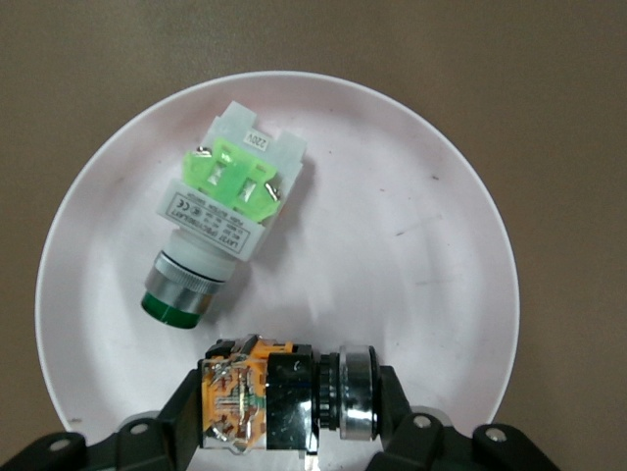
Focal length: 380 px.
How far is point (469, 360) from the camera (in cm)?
16.1
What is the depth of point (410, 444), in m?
0.099
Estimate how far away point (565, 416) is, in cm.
16.8
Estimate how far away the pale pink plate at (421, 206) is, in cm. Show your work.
True span ≈ 18.0 cm
Edge pixels: (41, 259), (511, 250)
Apparent span = √((511 − 41)² + (259 − 250)²) = 470 px
Depth = focal length × true span ÷ apparent span = 380 × 18.0 ÷ 470 = 14.6 cm
